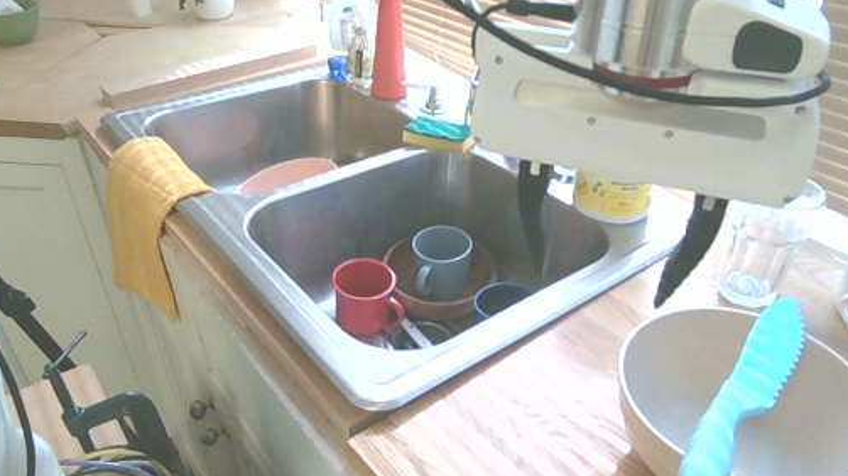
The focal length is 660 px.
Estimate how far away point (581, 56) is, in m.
0.376
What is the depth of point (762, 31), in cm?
31.6
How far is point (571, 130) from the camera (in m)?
0.402
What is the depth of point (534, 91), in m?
0.402
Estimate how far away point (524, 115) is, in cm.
41.0
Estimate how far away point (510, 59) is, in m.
0.394
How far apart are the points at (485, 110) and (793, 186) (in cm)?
18.0
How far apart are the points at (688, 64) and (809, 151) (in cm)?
8.1
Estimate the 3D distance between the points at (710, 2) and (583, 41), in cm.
6.5
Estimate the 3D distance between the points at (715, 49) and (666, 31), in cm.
2.6
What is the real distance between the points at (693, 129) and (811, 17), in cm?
7.5
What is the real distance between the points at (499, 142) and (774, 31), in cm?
16.5
